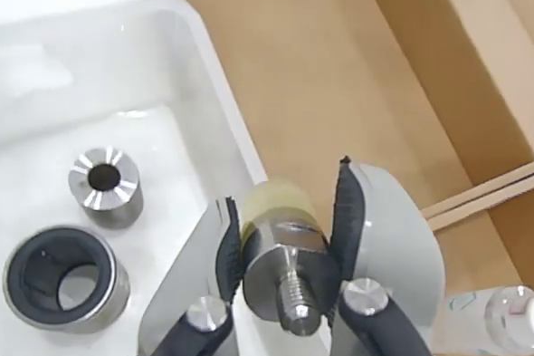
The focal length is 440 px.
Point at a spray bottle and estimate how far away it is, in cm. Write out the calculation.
Location: (503, 322)
Edge pixels: (517, 285), (517, 355)
Apparent size = 355 - 285 = 70 px
Real size ≈ 3.8 cm
Distance from the camera = focal length * real size / apparent size = 440 * 3.8 / 70 = 23.9 cm
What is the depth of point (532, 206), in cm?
33.0
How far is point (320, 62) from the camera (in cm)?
37.0
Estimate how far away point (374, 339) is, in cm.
8.3
